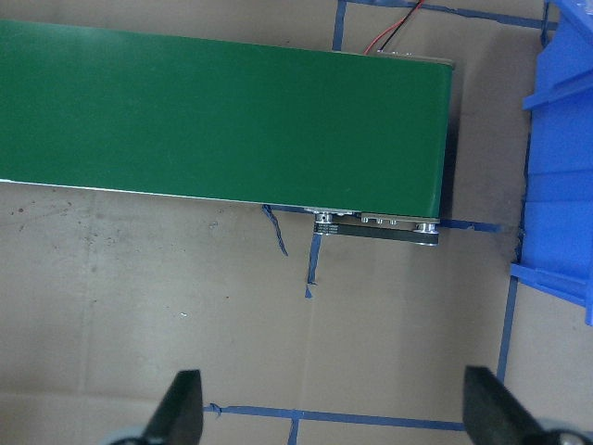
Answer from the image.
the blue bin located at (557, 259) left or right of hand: right
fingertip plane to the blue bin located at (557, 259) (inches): 10.7
